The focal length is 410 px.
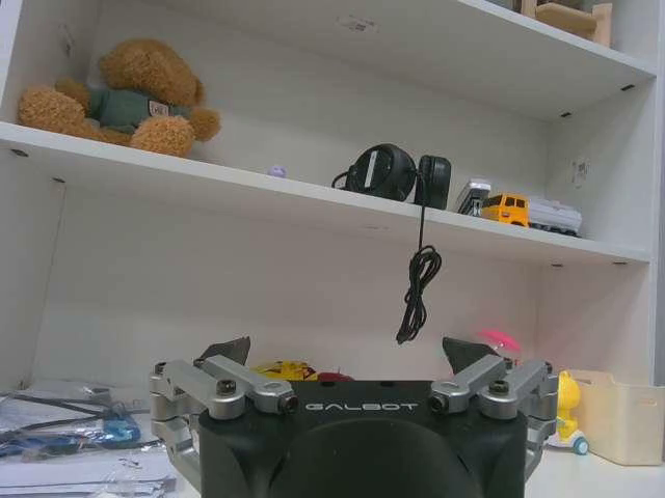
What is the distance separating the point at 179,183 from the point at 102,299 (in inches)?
10.58

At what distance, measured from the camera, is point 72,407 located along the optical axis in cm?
44.7

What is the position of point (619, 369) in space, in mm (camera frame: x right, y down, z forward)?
(524, 212, 725)

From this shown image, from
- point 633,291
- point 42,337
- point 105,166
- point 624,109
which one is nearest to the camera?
point 105,166

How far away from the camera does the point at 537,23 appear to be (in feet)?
2.141

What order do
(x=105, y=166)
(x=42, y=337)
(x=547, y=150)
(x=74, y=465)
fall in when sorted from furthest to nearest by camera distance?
(x=547, y=150)
(x=42, y=337)
(x=105, y=166)
(x=74, y=465)

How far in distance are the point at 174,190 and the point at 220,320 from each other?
0.246 meters

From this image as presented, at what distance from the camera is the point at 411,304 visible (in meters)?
0.541

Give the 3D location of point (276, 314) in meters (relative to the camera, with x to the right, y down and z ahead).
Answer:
(-0.092, 0.114, 0.735)

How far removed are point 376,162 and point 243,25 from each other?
378 mm

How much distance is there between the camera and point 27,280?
0.546 meters

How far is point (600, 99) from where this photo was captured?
827 millimetres

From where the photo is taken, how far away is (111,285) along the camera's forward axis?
2.150 ft

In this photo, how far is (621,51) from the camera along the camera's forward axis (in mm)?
806

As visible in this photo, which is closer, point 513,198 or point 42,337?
point 42,337

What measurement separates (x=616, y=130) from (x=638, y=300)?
337mm

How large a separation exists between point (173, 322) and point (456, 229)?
0.483m

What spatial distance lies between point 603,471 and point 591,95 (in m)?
0.694

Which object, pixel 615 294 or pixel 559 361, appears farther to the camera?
pixel 559 361

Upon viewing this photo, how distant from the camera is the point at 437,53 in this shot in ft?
2.435

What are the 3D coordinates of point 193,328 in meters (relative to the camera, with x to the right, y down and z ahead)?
(-0.228, 0.130, 0.690)

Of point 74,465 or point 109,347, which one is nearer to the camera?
point 74,465

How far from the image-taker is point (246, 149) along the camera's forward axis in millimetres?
740
